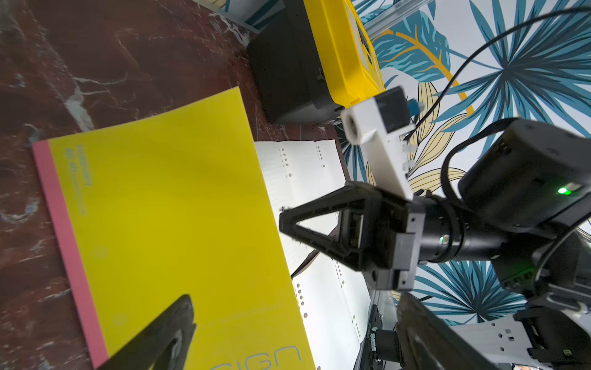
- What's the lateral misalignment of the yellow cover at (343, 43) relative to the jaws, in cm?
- 6.9 centimetres to the right
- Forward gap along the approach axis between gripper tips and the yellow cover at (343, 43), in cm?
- 27.9 centimetres
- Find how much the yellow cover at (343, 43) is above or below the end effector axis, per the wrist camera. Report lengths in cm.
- 12.2 centimetres up
